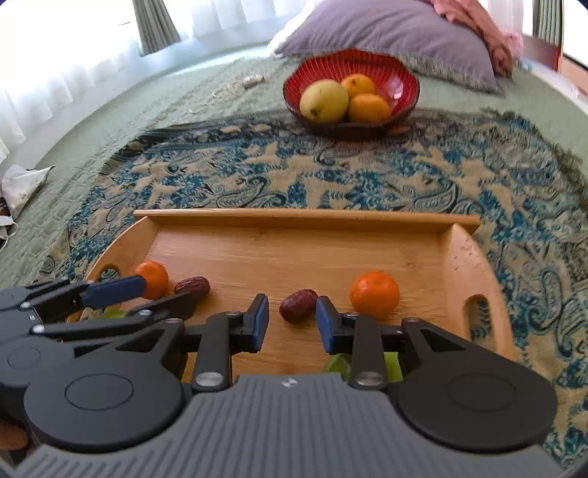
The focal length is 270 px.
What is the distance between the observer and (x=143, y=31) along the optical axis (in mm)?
1019

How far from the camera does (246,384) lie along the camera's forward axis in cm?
5.5

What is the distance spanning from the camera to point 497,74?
550 mm

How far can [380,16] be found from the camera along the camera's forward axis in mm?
558

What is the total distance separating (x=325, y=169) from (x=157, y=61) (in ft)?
5.470

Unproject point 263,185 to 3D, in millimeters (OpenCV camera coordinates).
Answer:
(-34, -59, 321)

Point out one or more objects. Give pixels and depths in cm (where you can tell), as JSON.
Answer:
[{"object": "crumpled bag", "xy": [22, 188]}, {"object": "wooden tray", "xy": [305, 217], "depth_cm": 24.6}, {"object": "red bowl", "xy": [404, 74], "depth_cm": 36.3}]

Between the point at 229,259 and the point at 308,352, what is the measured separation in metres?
0.114

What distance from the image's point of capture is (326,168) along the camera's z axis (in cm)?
32.5

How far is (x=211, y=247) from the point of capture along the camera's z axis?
0.858ft

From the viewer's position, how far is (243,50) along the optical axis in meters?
1.126

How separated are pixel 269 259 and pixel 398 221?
0.119m

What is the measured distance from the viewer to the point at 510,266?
19.0cm

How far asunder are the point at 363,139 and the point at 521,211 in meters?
0.232

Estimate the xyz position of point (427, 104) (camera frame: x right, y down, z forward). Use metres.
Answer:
(0.254, -0.244, 0.429)

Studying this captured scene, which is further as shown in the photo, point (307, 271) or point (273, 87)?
point (273, 87)

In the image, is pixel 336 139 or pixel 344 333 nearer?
pixel 344 333

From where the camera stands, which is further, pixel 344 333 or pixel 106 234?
pixel 106 234
